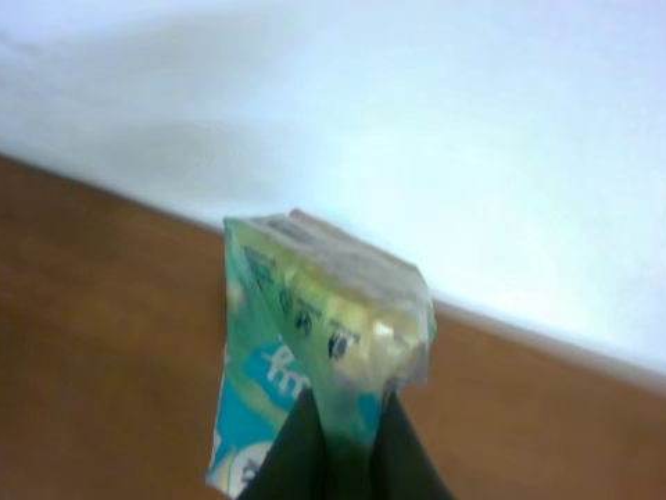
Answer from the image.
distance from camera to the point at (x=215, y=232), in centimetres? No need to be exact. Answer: approx. 50 cm
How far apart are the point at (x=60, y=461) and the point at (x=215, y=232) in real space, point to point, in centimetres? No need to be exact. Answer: approx. 25 cm
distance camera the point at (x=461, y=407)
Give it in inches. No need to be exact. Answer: approx. 17 in
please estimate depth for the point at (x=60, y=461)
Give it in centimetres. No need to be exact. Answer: approx. 37 cm
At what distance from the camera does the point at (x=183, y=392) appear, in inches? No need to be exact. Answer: approx. 16 in
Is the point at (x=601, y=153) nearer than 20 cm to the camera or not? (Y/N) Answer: N
